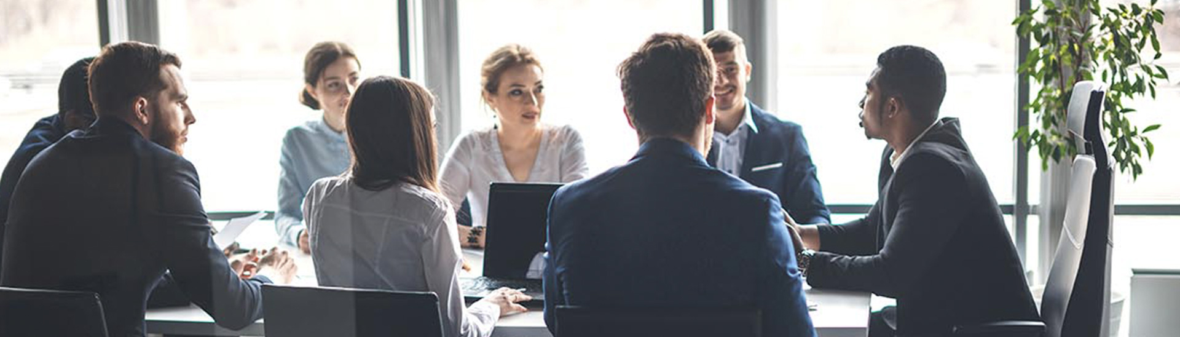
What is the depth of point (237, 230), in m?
2.583
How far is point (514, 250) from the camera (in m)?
2.607
